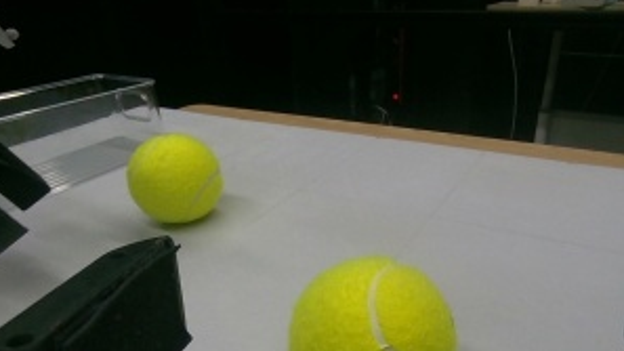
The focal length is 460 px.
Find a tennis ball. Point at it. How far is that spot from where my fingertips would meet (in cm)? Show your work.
Where the fingertips would meet: at (403, 265), depth ≈ 11.2 cm
Tennis ball: at (372, 322), depth ≈ 15.5 cm
Ahead = object depth - fingertip depth = 15.5 - 11.2 = 4.3 cm
Right of the fingertips ≈ -0.7 cm
Down from the fingertips ≈ 2.2 cm
Straight-line distance = sqrt(ahead^2 + right^2 + down^2) = sqrt(4.3^2 + (-0.7)^2 + 2.2^2) = 4.9 cm
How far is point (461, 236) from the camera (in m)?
0.317
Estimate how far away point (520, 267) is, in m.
0.282
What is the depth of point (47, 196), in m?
0.395
